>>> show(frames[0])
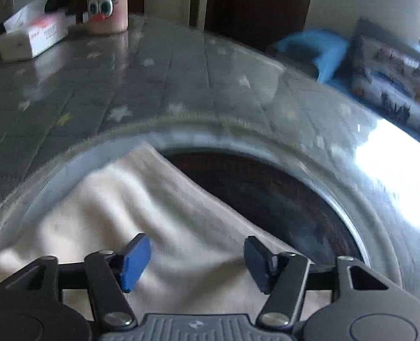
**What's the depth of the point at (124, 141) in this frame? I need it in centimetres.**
23.5

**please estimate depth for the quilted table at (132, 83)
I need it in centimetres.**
31.2

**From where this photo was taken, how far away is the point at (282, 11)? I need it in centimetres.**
174.2

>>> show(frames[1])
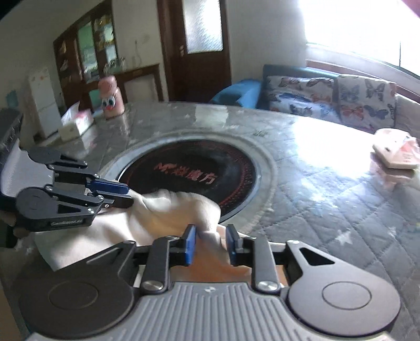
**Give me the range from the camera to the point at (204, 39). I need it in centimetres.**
194.2

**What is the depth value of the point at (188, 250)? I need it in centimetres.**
9.4

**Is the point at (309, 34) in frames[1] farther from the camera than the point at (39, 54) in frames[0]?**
Yes.

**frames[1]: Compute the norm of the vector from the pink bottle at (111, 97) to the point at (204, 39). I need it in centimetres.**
201.9

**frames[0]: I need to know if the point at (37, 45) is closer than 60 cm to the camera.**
Yes.

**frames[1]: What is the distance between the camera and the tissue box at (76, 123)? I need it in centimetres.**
49.7

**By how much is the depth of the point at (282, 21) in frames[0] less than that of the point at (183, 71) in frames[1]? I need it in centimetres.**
41.8

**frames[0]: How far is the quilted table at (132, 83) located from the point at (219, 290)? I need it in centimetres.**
26.5

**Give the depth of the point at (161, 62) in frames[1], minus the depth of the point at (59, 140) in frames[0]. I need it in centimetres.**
182.7

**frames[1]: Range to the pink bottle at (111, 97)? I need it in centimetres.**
58.2

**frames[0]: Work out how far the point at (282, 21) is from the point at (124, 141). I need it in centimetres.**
202.0

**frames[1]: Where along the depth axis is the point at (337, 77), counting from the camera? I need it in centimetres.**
123.8

